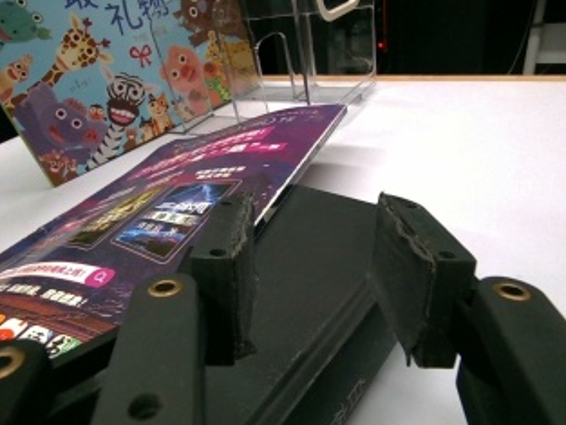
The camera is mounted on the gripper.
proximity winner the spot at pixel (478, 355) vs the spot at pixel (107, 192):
spot at pixel (478, 355)
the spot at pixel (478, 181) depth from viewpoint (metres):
0.26
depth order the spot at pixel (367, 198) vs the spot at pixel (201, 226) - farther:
spot at pixel (367, 198)
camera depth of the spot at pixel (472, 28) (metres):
1.44
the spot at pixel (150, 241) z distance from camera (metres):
0.19
